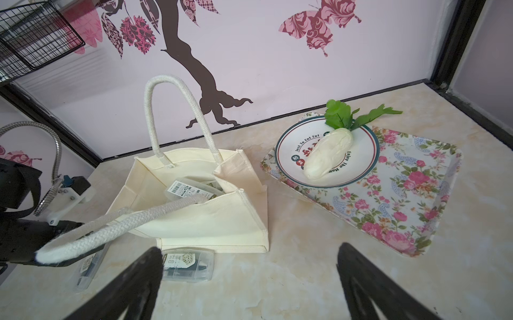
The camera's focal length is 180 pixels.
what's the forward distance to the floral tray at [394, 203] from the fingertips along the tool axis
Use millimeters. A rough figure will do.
164
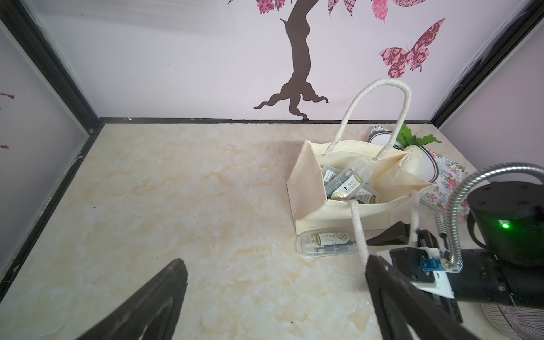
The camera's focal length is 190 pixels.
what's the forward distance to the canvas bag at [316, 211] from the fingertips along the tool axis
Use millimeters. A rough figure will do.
195
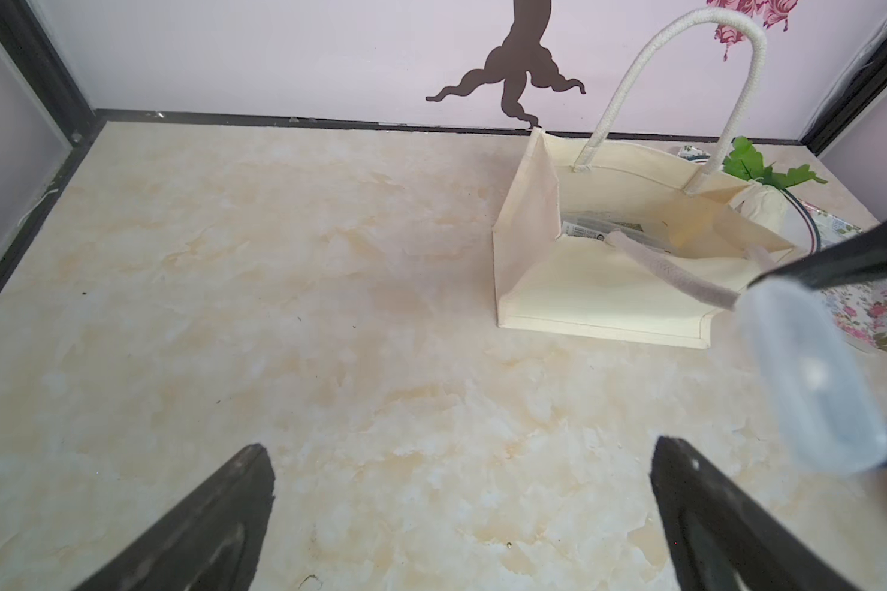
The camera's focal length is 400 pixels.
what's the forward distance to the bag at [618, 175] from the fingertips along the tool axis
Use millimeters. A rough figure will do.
298
